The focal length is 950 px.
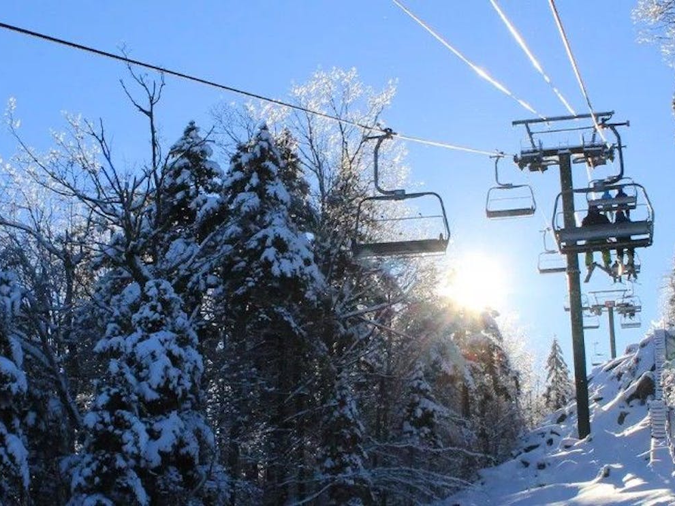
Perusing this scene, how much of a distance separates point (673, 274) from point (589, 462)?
13.5 meters

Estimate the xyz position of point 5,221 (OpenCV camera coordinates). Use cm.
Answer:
(-542, -51, 1527)

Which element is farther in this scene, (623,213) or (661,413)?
(661,413)

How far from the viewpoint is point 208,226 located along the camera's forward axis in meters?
23.0

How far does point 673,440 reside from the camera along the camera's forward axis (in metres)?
25.7

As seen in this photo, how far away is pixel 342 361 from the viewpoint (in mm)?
23880

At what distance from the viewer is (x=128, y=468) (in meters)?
15.5

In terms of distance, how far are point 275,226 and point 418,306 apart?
299 inches

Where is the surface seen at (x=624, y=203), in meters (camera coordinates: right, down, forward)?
(4.46, -0.76, 15.13)

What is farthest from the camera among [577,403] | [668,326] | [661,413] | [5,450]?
[668,326]

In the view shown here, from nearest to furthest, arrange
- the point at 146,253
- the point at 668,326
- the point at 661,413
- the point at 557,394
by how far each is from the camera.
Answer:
the point at 146,253 → the point at 661,413 → the point at 668,326 → the point at 557,394

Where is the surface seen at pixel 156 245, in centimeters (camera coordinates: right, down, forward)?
(-373, -16, 1945)

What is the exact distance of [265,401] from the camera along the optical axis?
22.7 metres

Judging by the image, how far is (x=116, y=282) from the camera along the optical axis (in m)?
23.0

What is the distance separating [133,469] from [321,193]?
12.0 meters

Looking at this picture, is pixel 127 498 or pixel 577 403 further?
pixel 577 403

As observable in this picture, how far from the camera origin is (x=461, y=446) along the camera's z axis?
121 feet

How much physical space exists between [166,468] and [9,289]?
4119 millimetres

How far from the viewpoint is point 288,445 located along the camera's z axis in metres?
22.9

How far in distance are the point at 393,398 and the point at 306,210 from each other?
7673mm

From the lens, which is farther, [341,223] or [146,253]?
[341,223]

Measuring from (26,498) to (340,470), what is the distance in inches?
379

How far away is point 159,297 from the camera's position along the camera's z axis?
16.9m
